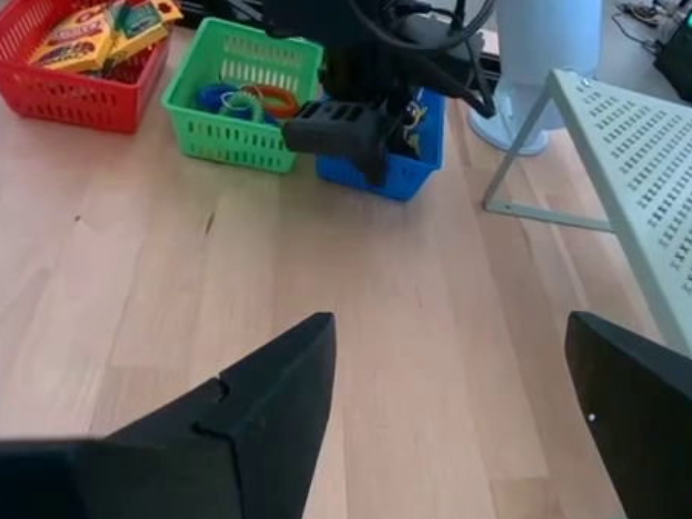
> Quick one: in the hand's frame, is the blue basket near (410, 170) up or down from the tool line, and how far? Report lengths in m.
0.034 metres down
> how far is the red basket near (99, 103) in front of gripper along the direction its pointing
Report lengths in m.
0.313 metres
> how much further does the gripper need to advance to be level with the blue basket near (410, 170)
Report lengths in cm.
34.0 centimetres
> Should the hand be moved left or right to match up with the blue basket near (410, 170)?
left
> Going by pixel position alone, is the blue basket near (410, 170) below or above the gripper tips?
above
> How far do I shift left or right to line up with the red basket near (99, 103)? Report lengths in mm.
259 millimetres left
